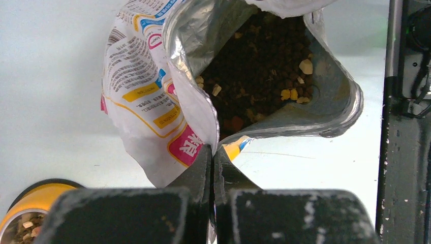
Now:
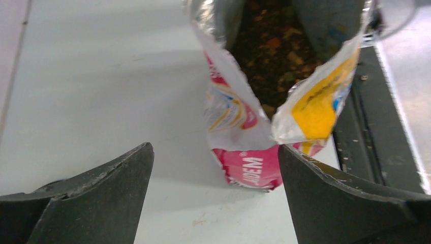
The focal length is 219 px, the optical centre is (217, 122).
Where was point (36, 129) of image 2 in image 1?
[25, 113]
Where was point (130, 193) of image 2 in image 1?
on the gripper
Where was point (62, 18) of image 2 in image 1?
out of view
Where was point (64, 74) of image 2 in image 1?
[52, 43]
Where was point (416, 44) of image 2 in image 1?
out of view
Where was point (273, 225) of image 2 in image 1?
out of view
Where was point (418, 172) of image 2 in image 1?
out of view
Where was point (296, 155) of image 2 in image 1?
on the gripper
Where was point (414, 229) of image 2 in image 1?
on the gripper
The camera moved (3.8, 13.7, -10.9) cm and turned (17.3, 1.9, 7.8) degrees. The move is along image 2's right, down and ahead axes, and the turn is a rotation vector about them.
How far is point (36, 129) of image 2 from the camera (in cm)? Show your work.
Match in image 1: (25, 113)
Lens distortion: small
With the camera's turn undone = (25, 113) rotated by (-17.3, -1.9, -7.8) degrees = (6, 211)
Shift in y = 211 - 129 = 82 px
Pixels from centre = 211 - 122 = 89 px
Depth = (focal length * move down - pixels from centre * move ahead) / shift = (219 * 13.7 - 89 * (-10.9)) / 82 = (3000.3 - (-970.1)) / 82 = 3970.4 / 82 = 48.4 cm
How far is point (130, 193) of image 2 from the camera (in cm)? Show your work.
Match in image 1: it moves with the camera, so can't triangulate
Estimated depth: about 11.2 cm
